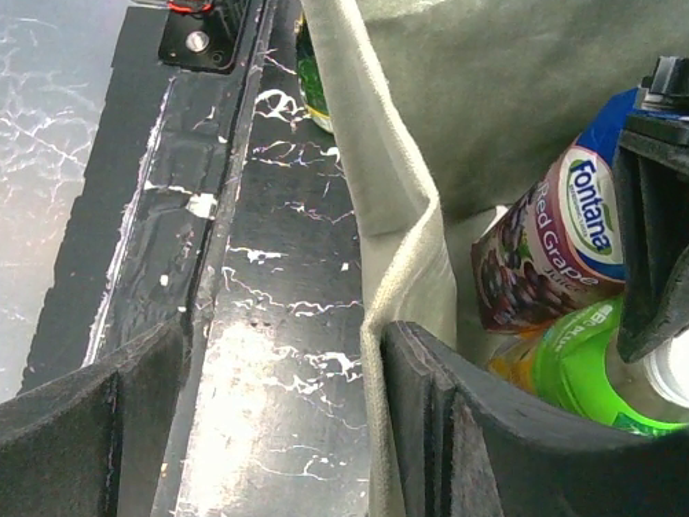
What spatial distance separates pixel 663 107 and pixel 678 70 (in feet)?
0.04

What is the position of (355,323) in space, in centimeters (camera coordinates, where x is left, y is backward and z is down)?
(-0.8, -41.7, 5.0)

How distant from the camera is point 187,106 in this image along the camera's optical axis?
1.529 ft

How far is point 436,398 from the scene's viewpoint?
98 millimetres

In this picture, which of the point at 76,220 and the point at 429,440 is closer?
the point at 429,440

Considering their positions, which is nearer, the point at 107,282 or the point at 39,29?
the point at 107,282

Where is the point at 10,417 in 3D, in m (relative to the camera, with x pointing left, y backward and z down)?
(0.050, -0.077, 0.024)

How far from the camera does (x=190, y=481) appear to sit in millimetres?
392

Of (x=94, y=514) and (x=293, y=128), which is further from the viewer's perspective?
(x=293, y=128)

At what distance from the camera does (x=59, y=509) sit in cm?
7.5

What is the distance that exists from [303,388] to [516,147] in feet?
0.74

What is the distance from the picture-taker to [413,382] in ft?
0.38

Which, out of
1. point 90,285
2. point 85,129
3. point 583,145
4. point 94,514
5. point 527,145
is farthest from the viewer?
point 85,129

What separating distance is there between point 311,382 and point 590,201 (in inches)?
9.76

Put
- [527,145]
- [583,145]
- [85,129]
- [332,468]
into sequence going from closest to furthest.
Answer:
[583,145], [527,145], [332,468], [85,129]

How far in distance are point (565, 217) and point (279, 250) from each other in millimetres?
240

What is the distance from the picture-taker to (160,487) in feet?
1.29

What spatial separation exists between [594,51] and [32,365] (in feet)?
1.43

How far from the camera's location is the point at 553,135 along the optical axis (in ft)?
1.03

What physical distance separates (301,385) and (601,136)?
269 mm

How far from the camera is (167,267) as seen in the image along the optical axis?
17.03 inches

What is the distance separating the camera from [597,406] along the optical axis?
0.22m

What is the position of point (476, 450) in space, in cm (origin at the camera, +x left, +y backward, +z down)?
(-1.8, -7.6, 2.7)
